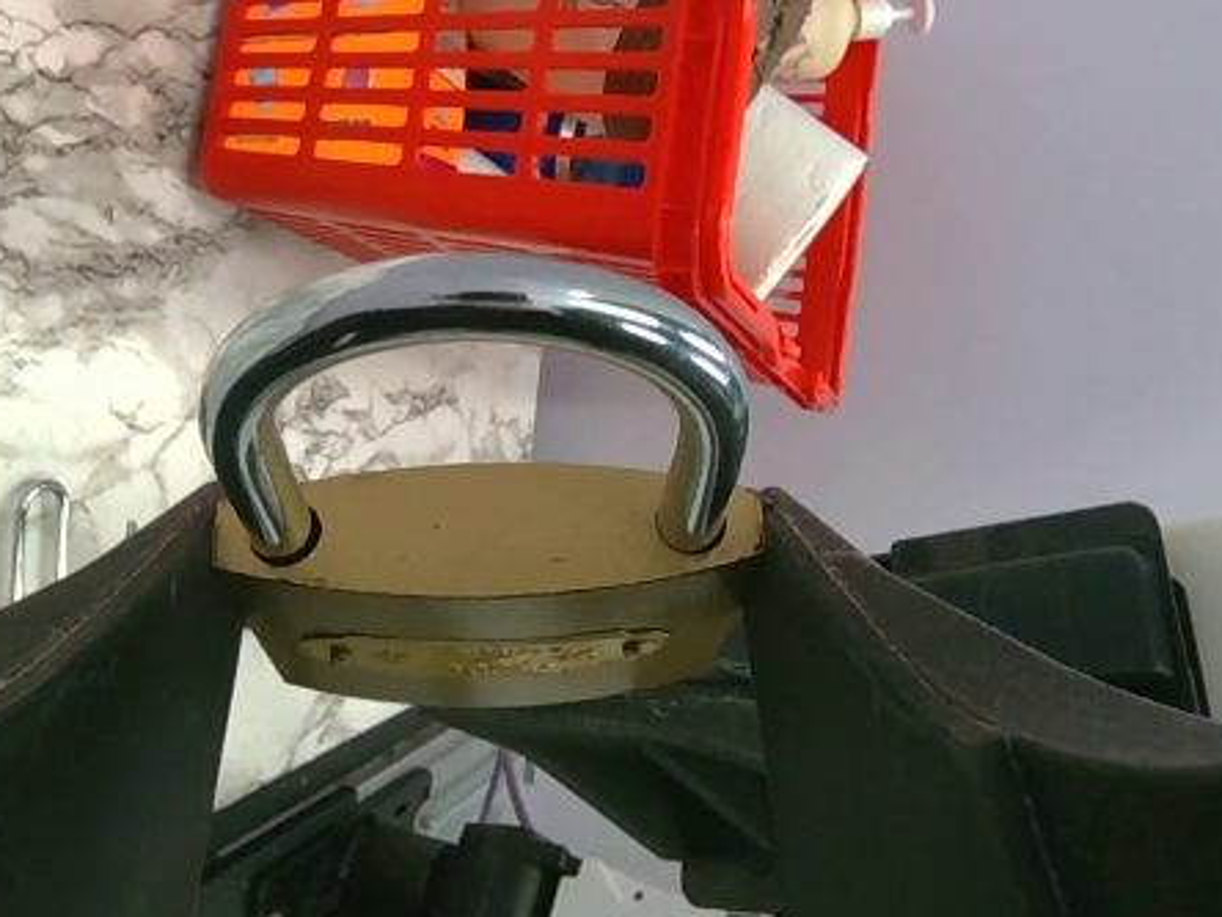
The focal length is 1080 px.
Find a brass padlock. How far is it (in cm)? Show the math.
Pixel: (502, 585)
Endpoints: (233, 501), (741, 458)
Size in the image = √((741 − 233)² + (501 − 458)²) = 510 px
Real size ≈ 5.6 cm
Distance from the camera = focal length × real size / size in the image = 1080 × 5.6 / 510 = 11.9 cm
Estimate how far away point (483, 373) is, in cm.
77.5
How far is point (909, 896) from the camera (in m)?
0.075
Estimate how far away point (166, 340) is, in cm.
46.0
